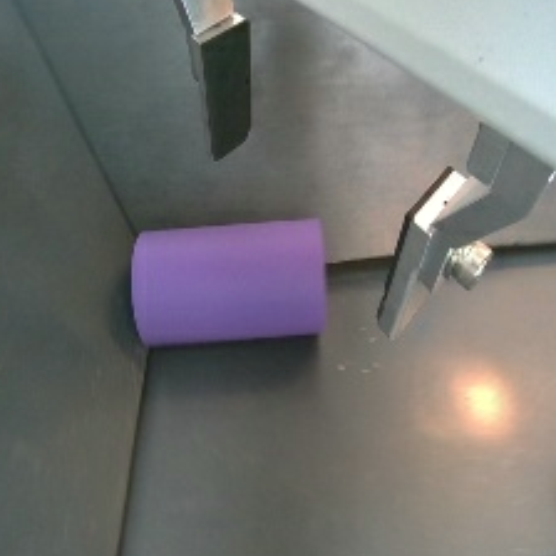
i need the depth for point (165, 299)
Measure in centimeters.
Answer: 19.9 cm
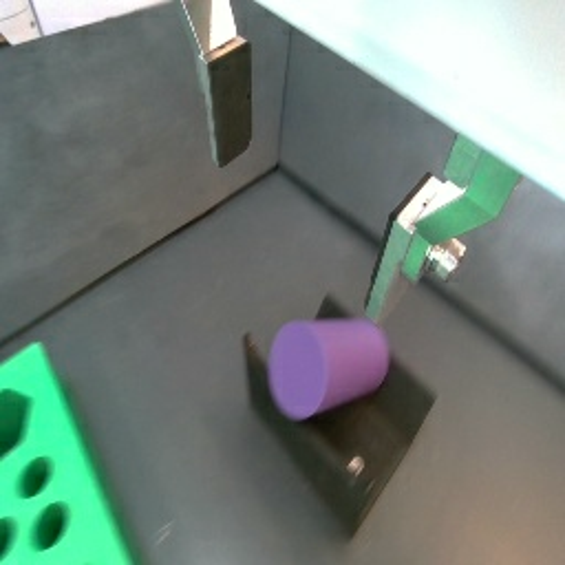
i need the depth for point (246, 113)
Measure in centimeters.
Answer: 16.3 cm
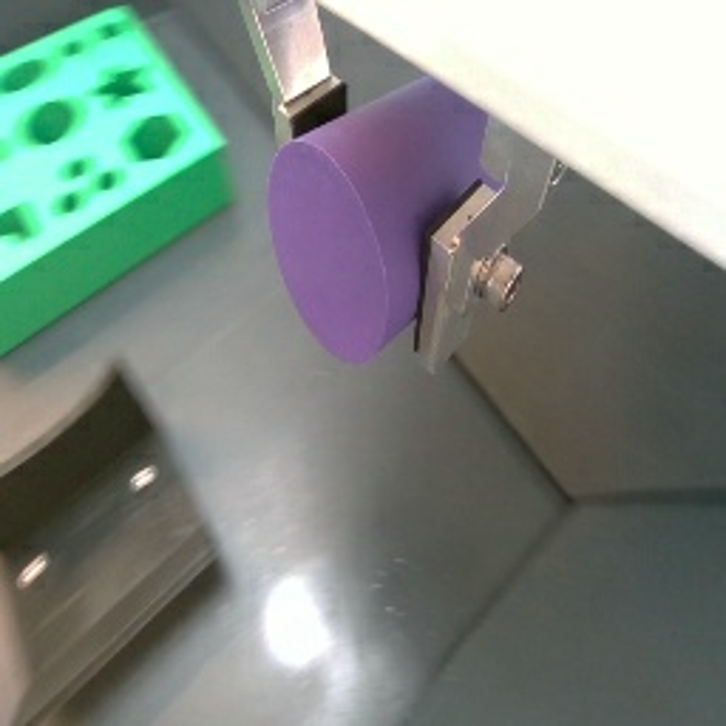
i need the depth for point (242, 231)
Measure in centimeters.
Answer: 41.2 cm
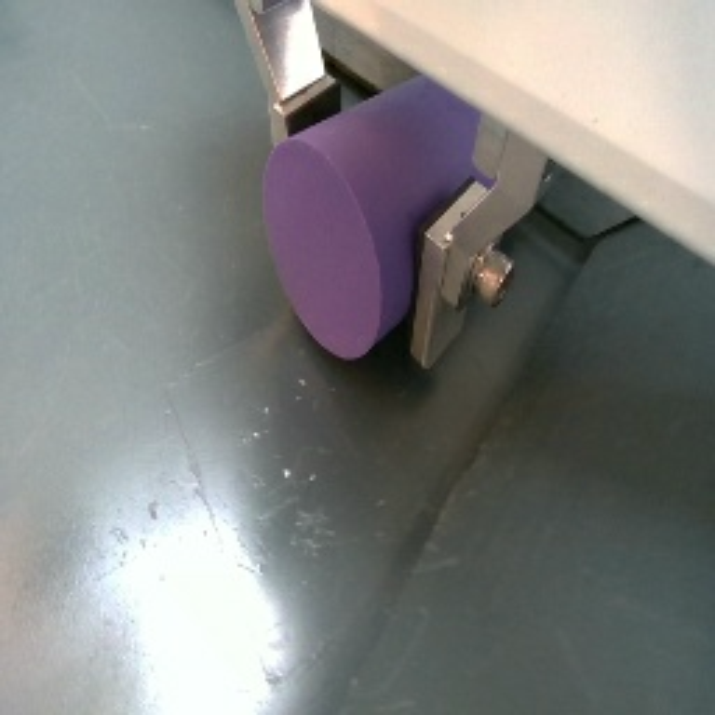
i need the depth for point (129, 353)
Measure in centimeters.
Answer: 14.0 cm
